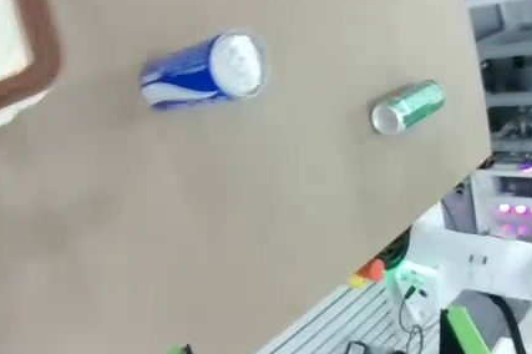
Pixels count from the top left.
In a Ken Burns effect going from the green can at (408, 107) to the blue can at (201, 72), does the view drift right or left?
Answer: left
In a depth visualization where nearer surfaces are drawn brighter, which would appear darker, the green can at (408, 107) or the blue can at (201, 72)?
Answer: the green can
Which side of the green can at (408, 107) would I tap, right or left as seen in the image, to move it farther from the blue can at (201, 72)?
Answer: left
